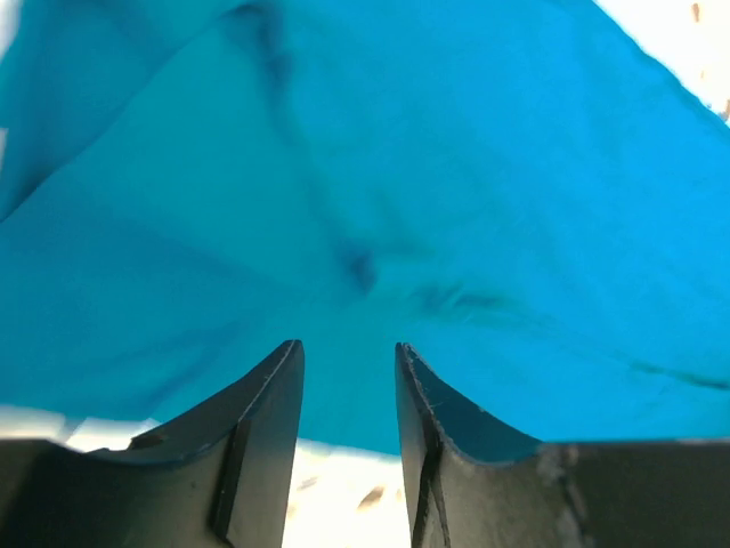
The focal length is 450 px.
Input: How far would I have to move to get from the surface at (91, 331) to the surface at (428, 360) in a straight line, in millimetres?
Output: 177 millimetres
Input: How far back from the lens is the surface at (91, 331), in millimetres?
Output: 192 millimetres
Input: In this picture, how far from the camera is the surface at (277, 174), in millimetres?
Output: 215 millimetres
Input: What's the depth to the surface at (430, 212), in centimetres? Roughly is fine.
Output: 25 centimetres
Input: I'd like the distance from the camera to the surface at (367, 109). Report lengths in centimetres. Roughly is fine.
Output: 23 centimetres
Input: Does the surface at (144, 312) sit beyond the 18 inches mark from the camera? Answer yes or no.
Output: no
